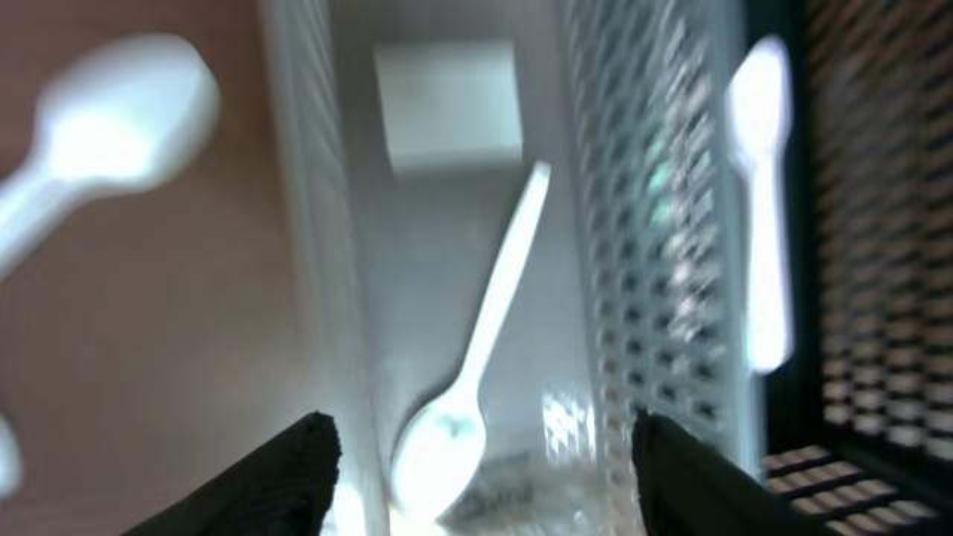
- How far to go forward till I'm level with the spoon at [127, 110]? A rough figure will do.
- Around 0.12 meters
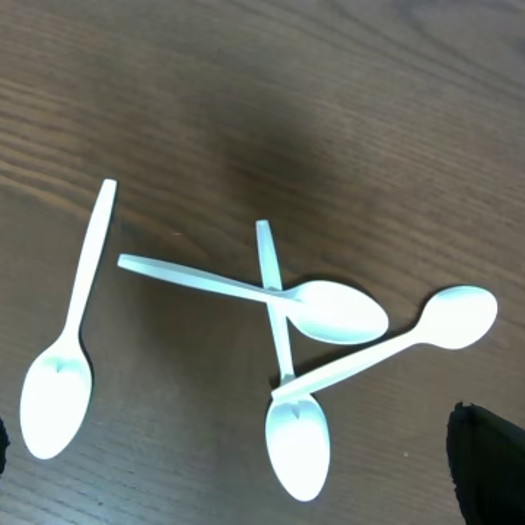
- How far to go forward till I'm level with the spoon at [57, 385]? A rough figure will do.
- Around 0.14 meters
